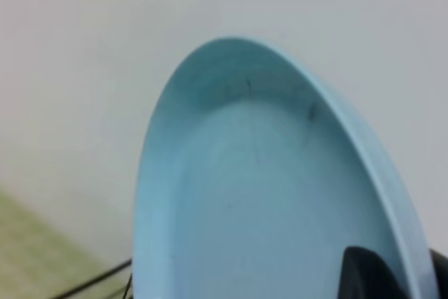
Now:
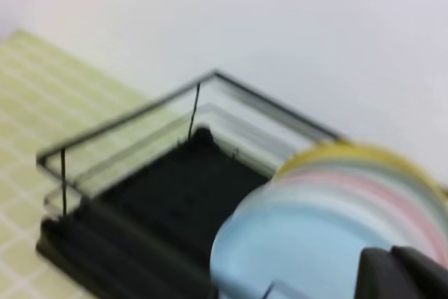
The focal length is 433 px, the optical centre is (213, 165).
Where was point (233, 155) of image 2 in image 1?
out of view
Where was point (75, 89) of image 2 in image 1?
[5, 261]
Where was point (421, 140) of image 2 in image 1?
out of view
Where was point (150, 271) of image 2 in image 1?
out of view
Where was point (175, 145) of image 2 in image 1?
out of view
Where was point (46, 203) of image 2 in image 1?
out of view
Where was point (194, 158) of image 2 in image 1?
out of view
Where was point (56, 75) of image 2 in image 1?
out of view
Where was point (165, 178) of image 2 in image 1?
out of view
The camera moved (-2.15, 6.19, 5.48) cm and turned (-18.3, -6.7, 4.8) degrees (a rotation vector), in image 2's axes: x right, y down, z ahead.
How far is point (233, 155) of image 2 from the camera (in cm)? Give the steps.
Match in image 1: out of view, so can't triangulate
Depth by eye ≈ 60.7 cm
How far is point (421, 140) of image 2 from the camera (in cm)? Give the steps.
Match in image 1: out of view, so can't triangulate
Depth by eye ≈ 49.7 cm
